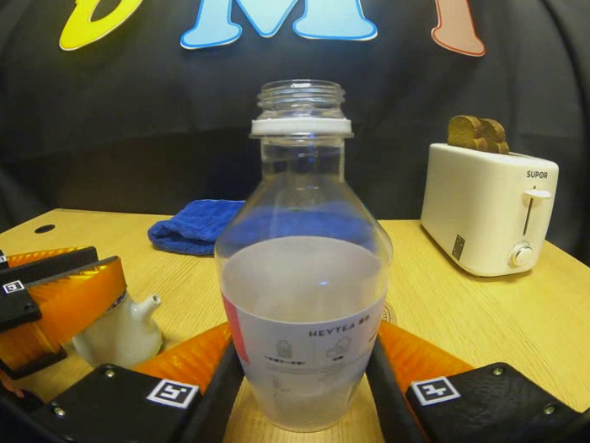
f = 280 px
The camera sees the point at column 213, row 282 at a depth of 285mm.
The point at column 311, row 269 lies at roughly 75mm from the camera.
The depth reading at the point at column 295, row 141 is 77mm.
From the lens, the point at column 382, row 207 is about 473mm away.
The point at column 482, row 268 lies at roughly 250mm from the camera.
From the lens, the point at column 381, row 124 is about 413mm away.
